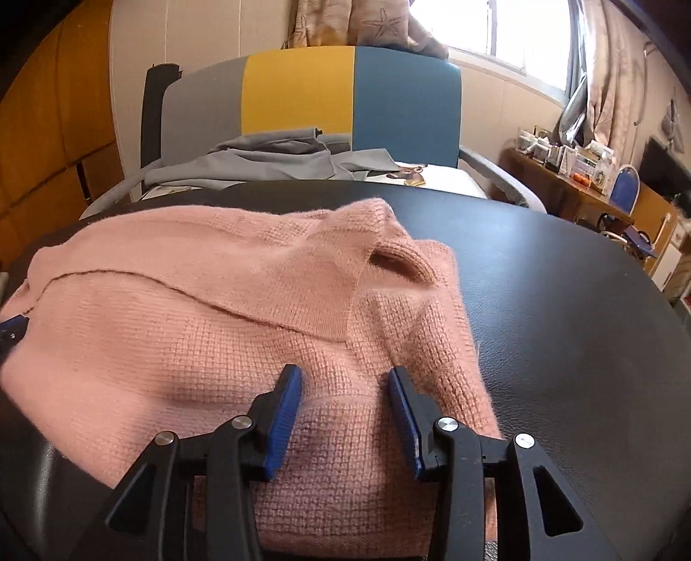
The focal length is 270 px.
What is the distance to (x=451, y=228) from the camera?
0.290 meters

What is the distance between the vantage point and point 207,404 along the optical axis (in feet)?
0.347

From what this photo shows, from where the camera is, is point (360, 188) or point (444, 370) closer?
point (444, 370)

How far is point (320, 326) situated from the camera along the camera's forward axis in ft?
0.437

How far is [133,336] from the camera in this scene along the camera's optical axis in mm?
114

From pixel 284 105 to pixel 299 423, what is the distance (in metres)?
0.937

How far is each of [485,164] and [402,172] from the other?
0.282 metres

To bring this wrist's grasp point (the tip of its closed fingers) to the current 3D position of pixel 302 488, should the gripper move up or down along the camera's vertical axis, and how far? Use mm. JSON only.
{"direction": "down", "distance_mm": 34}

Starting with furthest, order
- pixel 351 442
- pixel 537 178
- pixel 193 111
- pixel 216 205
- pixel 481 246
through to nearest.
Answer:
1. pixel 537 178
2. pixel 193 111
3. pixel 216 205
4. pixel 481 246
5. pixel 351 442

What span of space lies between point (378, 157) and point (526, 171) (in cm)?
81.6

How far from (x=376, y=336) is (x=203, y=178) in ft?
2.446

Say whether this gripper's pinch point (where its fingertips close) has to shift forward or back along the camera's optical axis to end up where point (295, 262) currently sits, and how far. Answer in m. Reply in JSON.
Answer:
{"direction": "forward", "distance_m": 0.023}

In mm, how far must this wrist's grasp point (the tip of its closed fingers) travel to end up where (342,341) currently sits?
17

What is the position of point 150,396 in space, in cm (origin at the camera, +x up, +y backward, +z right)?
(-4.9, -10.3, -10.0)

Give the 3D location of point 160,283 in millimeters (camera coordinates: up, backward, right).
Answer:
(12, -143, -120)

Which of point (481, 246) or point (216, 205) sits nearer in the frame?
point (481, 246)

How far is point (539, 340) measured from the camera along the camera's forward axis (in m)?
0.173

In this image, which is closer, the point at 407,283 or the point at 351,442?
the point at 351,442

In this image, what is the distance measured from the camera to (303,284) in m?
0.145

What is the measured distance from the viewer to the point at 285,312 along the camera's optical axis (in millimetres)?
137

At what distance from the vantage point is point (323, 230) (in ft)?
0.525

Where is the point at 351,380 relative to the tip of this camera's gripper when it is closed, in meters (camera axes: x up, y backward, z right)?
(0.001, 0.013, 0.002)

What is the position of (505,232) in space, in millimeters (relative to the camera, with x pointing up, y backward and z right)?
(91, -296, 212)

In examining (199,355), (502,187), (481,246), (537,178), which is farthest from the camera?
(537,178)

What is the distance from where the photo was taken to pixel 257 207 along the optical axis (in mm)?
317

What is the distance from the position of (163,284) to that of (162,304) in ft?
0.063

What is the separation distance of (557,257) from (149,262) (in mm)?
441
